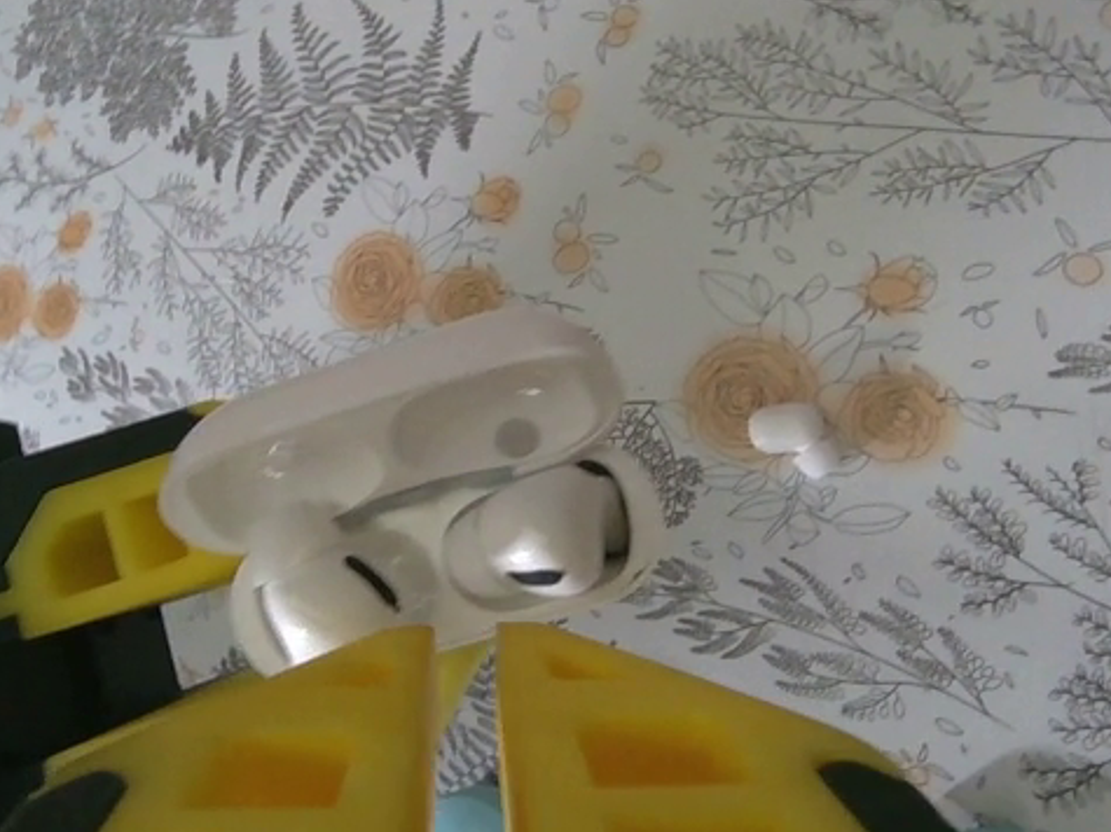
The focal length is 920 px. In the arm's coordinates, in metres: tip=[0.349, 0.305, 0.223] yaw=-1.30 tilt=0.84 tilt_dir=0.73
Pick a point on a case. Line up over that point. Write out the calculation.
Case: at (405, 440)
Going straight down, the gripper lands at: (773, 618)
Error right in the picture ≈ -0.012 m
Error up in the picture ≈ 0.025 m
Picture right, in the arm's axes = (cos(yaw), sin(yaw)) = (cos(-1.30), sin(-1.30)) = (0.267, -0.964)
Picture up, in the arm's axes = (-sin(yaw), cos(yaw)) = (0.964, 0.267)
Move = error right · picture right + error up · picture up = -0.012 · (0.267, -0.964) + 0.025 · (0.964, 0.267) = (0.021, 0.018) m
Target = tip + move = (0.349, 0.305) + (0.021, 0.018) = (0.370, 0.323) m
Length of the move = √(0.021² + 0.018²) = 0.028 m
Already lined up (within 0.02 m)? 0.028 ≥ 0.02, so no
